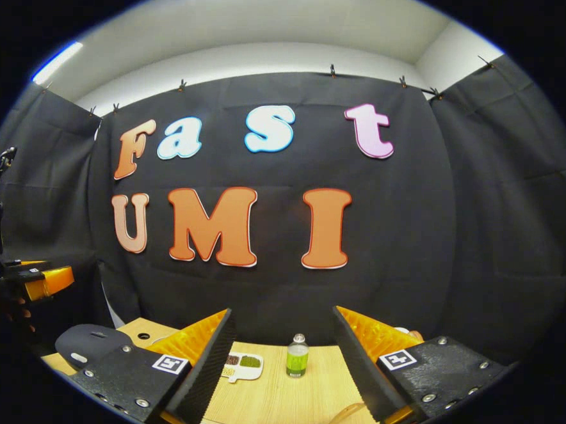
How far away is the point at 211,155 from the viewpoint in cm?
73.1

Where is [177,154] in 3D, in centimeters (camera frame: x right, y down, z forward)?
(-43.2, -27.3, 73.6)

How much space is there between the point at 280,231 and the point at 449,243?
0.707 meters

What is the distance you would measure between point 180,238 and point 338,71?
4.188 feet

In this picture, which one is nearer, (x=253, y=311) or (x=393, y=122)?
(x=253, y=311)

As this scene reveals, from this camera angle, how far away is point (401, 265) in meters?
0.653

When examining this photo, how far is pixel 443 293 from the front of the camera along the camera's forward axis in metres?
0.616

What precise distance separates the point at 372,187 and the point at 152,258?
0.925 metres

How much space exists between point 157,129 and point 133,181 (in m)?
0.299

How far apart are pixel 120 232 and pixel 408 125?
1.464 metres

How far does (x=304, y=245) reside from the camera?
2.243ft

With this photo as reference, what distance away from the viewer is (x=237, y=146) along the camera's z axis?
0.734 meters

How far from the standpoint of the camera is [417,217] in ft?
2.201

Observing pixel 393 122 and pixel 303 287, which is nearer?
pixel 303 287

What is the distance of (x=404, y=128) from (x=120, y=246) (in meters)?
1.483

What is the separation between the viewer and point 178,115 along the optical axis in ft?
2.521

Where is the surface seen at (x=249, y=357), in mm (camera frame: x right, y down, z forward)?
(-112, 558, 528)

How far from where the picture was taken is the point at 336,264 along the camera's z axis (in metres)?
0.669

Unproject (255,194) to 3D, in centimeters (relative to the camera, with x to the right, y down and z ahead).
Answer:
(-9.6, -7.1, 70.5)

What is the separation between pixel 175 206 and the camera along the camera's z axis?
711 millimetres
